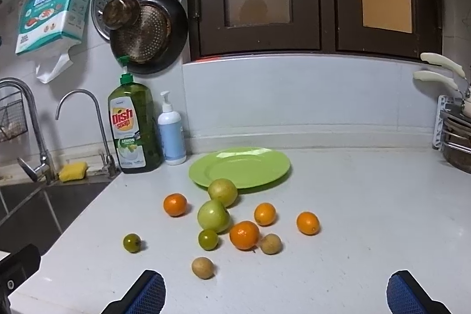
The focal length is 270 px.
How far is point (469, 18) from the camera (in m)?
0.527
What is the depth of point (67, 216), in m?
0.578
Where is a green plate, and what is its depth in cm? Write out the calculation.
Pixel: (249, 168)
Edge pixels: (190, 168), (289, 168)
Size in the image = 289 - 190 = 99 px
Real size ≈ 22.3 cm
Distance from the camera = focal length · real size / size in the image = 270 · 22.3 / 99 = 60.8 cm
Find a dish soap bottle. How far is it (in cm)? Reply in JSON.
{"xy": [130, 104], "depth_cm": 54.0}
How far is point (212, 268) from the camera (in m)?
0.318
